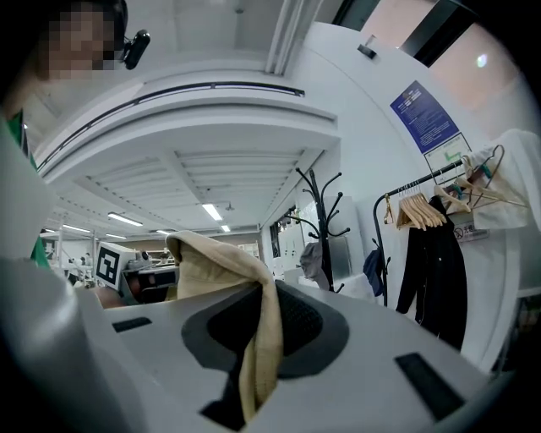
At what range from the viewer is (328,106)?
1.145m

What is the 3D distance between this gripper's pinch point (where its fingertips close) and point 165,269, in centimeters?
18.6

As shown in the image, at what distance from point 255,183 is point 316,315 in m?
2.586

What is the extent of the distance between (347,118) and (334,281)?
1.545 meters

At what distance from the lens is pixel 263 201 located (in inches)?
138.36

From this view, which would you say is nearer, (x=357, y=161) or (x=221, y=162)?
(x=357, y=161)

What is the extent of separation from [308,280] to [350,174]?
109.6 cm

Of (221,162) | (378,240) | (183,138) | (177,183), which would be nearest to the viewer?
(378,240)

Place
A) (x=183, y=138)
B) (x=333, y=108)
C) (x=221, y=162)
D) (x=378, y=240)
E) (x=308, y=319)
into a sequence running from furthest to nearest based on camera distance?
(x=221, y=162) → (x=333, y=108) → (x=183, y=138) → (x=378, y=240) → (x=308, y=319)

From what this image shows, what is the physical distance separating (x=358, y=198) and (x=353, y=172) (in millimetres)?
265

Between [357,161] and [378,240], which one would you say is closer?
[378,240]

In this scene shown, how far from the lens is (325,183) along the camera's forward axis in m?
1.541

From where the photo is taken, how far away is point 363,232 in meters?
1.013

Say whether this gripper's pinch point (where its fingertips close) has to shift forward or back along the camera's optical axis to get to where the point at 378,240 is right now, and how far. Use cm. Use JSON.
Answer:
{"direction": "forward", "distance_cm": 56.8}

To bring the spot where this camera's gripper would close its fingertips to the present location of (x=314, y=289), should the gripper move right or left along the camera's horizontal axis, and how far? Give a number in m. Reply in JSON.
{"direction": "right", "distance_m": 0.039}

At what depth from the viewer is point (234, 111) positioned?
0.960 meters

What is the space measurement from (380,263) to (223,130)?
5.174 feet

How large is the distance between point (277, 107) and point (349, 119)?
746mm

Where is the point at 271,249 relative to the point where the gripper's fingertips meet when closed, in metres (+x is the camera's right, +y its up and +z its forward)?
(0.050, -1.007, 4.068)

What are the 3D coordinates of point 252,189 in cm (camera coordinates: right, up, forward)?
(-39.4, 61.4, 272.0)

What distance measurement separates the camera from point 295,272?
123.3cm

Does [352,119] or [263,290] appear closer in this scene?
[263,290]

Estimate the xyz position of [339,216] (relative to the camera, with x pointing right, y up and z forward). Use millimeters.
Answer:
(560, 3, 966)

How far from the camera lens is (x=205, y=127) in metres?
0.894

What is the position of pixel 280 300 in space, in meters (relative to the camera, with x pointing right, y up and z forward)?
(0.008, -0.069, 0.095)

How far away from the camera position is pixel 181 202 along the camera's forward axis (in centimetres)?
271.4

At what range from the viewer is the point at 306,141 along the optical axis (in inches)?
48.46
